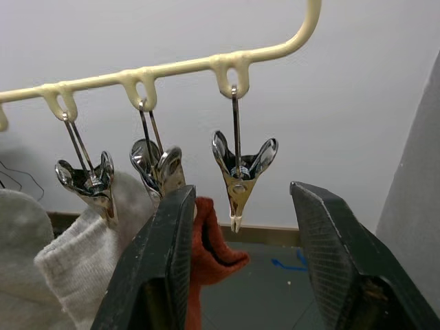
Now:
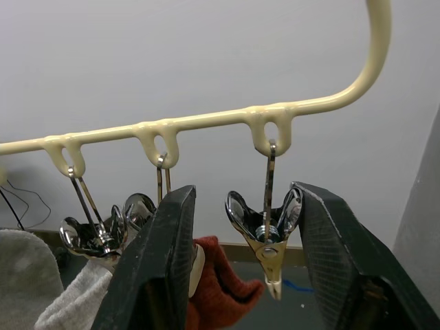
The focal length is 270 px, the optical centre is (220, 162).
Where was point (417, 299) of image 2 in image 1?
on the gripper
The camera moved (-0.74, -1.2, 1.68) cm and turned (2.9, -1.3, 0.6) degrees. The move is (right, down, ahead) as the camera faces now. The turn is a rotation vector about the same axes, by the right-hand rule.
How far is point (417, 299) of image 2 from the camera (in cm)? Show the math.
Same point in image 1: it moves with the camera, so can't triangulate
Estimated depth ≈ 5.7 cm
